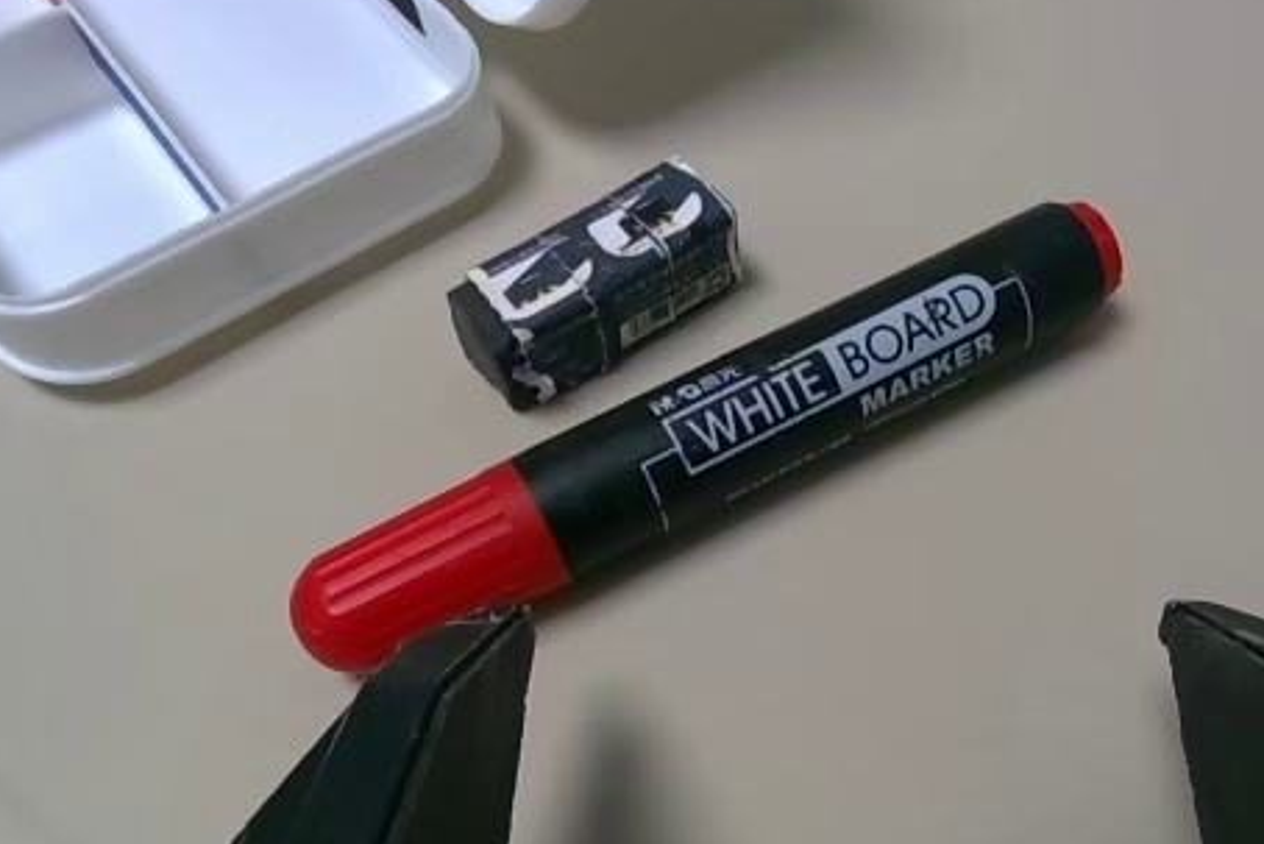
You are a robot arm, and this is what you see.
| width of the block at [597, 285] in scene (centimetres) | 2.1 |
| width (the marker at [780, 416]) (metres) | 0.018 |
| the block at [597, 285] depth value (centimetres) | 15.4 |
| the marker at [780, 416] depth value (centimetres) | 14.3 |
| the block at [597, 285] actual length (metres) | 0.044 |
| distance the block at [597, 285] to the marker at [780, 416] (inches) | 1.4 |
